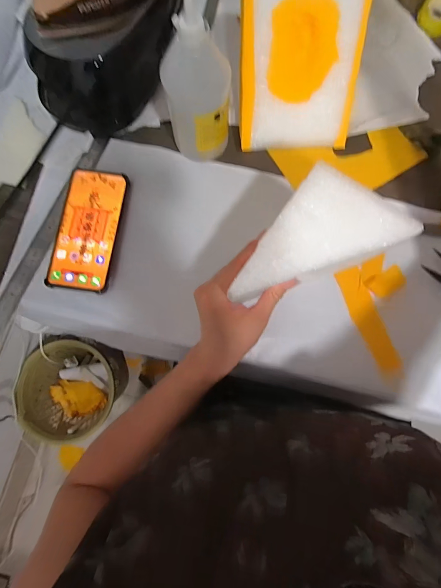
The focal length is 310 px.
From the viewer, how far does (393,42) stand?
460 mm

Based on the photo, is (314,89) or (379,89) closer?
(314,89)

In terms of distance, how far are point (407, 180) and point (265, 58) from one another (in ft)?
0.837

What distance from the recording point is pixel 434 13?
0.455 m

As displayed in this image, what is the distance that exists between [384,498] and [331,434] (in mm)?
70

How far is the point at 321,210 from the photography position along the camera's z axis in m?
0.270

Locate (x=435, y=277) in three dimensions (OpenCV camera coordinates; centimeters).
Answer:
(28.8, -2.3, 41.3)

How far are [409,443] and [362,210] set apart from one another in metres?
0.188

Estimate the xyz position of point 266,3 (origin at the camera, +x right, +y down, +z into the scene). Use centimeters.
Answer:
(5.0, -31.5, 32.7)

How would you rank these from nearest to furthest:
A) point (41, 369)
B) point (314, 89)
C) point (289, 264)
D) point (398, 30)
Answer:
point (289, 264) → point (314, 89) → point (398, 30) → point (41, 369)

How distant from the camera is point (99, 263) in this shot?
1.328 feet

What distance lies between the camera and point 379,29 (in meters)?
0.462

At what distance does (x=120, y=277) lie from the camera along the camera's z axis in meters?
0.420

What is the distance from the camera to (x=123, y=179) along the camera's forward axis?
0.424 m

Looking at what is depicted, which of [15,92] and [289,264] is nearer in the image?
[289,264]

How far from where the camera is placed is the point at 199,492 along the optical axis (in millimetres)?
239

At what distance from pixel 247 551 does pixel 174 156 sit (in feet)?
1.400

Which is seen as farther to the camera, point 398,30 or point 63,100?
point 398,30

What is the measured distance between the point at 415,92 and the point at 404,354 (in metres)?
0.381

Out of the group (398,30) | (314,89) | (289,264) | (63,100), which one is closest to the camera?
(289,264)

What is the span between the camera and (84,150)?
44.2cm

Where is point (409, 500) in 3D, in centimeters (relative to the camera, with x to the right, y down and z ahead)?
(12.0, 13.1, 20.2)

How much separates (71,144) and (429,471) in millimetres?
526
